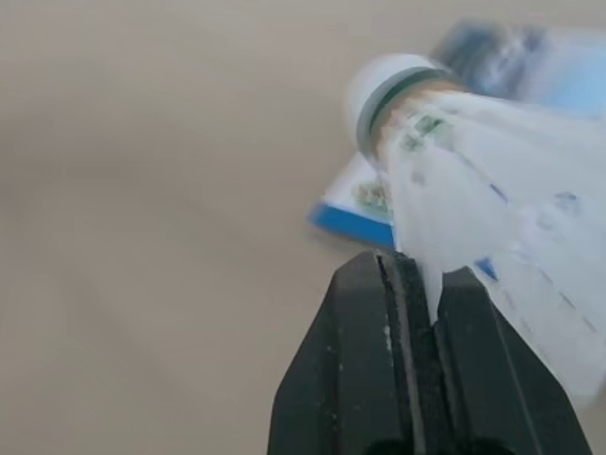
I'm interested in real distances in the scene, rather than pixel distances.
measured distance point column 447, row 294 to point column 494, row 365 - 1.2 centimetres
range to point column 334, row 284 - 7.9 centimetres
point column 559, row 411 depth from viewpoint - 6.0 centimetres
spatial distance point column 528, row 400 to point column 559, row 411 - 0.4 centimetres
depth at point column 374, row 281 - 7.6 centimetres
distance camera to point column 528, row 400 - 6.0 centimetres
measured depth of point column 494, row 365 - 6.3 centimetres
